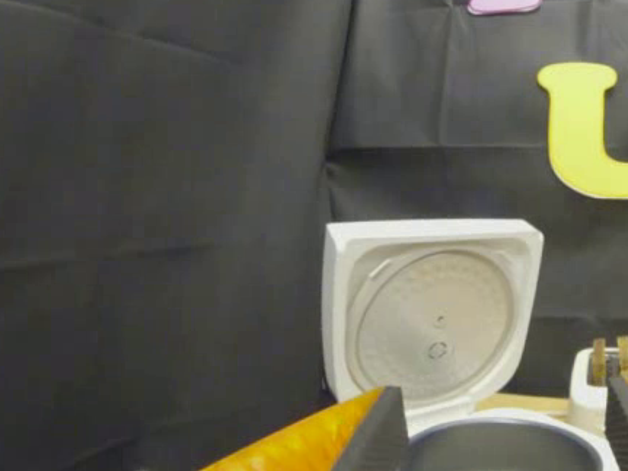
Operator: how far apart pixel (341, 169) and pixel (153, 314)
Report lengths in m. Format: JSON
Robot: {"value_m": 0.63}
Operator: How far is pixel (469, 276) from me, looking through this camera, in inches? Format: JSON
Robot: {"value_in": 19}
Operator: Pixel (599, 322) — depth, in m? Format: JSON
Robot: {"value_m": 0.83}
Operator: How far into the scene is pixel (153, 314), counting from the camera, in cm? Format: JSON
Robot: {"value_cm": 87}
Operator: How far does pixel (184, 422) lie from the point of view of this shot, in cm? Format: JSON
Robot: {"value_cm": 90}
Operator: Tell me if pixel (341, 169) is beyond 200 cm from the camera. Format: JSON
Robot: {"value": false}
